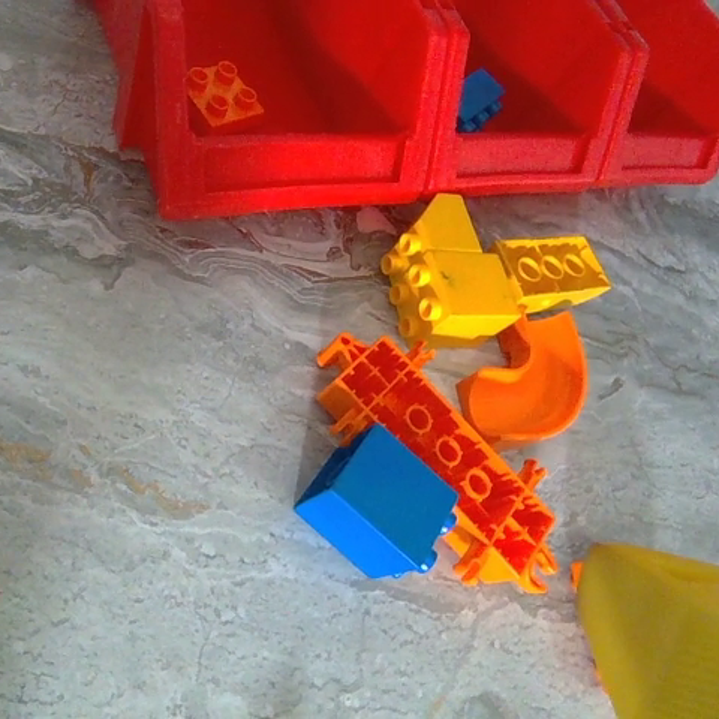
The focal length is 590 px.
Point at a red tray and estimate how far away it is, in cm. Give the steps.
Position in the image: (280, 165)
Edges: (117, 109), (435, 109)
Apparent size = 435 − 117 = 318 px
True size ≈ 12.9 cm
Depth = focal length × true size / apparent size = 590 × 12.9 / 318 = 23.9 cm
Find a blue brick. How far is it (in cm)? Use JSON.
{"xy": [379, 504], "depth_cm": 18.8}
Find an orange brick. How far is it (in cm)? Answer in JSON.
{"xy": [222, 92], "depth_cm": 27.1}
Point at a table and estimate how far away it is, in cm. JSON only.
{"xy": [11, 376], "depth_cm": 19.5}
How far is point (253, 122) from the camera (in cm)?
27.5
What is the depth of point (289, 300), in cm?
24.9
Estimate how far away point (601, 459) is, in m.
0.275
